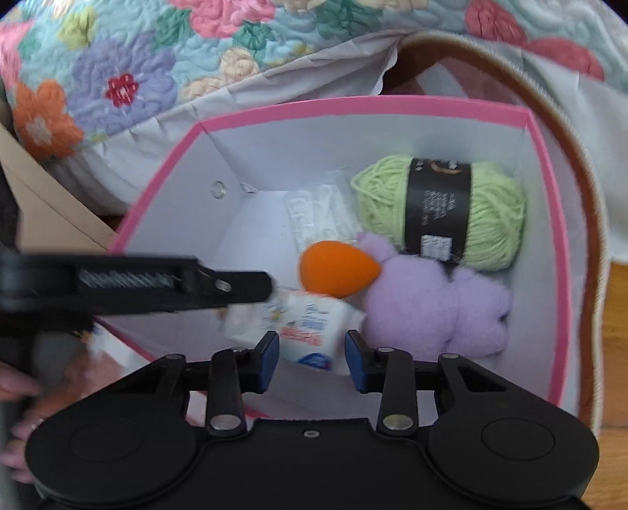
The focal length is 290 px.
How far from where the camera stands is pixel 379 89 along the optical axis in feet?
0.779

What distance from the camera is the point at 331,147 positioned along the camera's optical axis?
22.7 centimetres

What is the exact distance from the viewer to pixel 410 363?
0.084 meters

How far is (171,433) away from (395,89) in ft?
1.091

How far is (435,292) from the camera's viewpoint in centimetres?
17.2

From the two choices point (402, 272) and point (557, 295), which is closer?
point (557, 295)

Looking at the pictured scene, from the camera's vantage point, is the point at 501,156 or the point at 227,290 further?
the point at 501,156

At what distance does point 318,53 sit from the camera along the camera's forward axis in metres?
0.217

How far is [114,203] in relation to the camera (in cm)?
38.7

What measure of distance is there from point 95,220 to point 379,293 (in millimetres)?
400

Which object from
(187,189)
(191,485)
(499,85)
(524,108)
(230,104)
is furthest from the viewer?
(230,104)

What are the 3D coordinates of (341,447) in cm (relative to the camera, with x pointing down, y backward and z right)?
(3.5, -5.1, 0.6)

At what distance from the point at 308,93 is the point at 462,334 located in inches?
11.01

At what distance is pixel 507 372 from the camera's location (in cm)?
13.6

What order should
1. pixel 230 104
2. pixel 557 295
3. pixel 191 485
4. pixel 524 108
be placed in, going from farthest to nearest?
pixel 230 104 → pixel 524 108 → pixel 557 295 → pixel 191 485

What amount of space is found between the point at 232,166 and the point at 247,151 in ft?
0.115

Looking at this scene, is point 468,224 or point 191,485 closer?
point 191,485

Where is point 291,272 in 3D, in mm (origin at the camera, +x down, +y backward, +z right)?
(0, -259, -17)

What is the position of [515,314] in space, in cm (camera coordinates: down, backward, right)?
(2.7, -14.9, 12.9)

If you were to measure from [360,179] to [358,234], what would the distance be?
0.040 meters

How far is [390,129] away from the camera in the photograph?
0.189 meters

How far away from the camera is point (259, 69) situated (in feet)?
0.800

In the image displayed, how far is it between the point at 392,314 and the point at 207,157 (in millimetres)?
226
